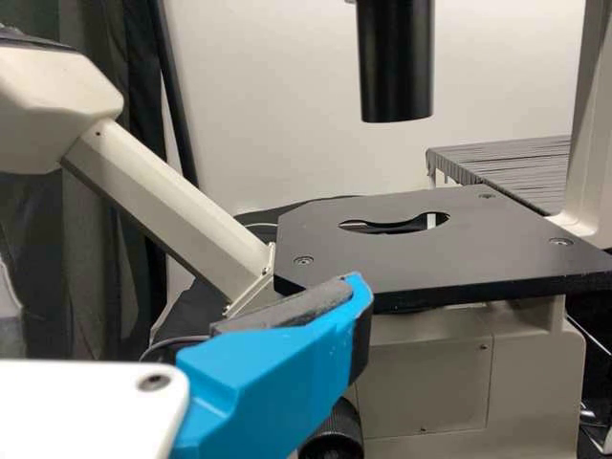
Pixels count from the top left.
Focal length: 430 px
Prompt: Judge whether the point at <335, 33> lies more than 60 cm away from the camera. Reply YES or NO.
Response: YES

Prompt: I'd like the distance from the camera to the point at <455, 90>. (in cm) A rough figure will do. Digits only.
Response: 108

Prompt: Please report the distance between the lens and the point at <448, 293>. (in cm) A rough figure will do. Digits only.
Response: 20

Prompt: In three-dimensional space, how far apart are the point at <540, 407> and the point at <448, 293>? (in cm) A rough figure will do. Digits only.
Response: 12

Prompt: Can you tell if the point at <523, 404> is closer to the camera than the point at <474, 17>? Reply YES or NO.
Response: YES

